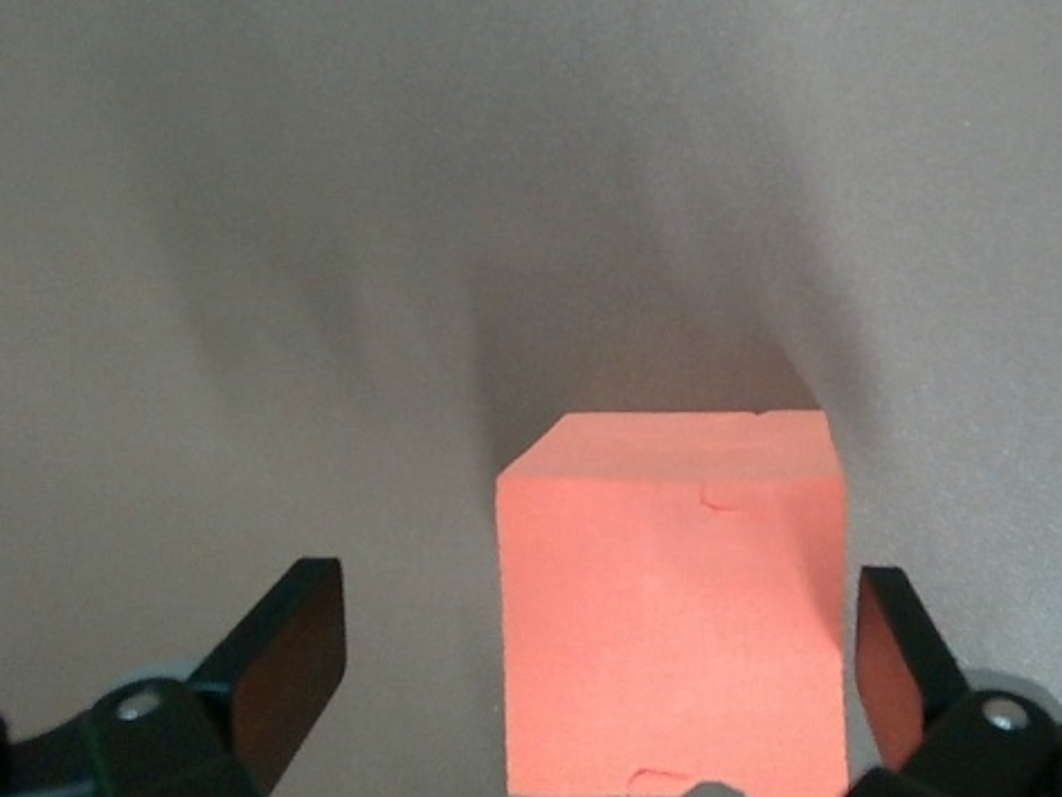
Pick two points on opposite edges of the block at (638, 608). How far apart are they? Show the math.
Physical size ~ 5.8 cm
Edges: (503, 610), (843, 607)
Size in the image = sqrt((843 - 503)**2 + (610 - 607)**2) = 340 px
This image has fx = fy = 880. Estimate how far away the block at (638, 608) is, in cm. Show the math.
Depth = focal length * physical size / size in the image = 880 * 5.8 / 340 = 15.0 cm
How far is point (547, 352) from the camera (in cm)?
21.0
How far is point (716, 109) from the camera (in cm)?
20.3
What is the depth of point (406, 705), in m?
0.219
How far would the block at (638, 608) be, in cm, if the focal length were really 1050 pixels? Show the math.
Depth = focal length * physical size / size in the image = 1050 * 5.8 / 340 = 17.9 cm
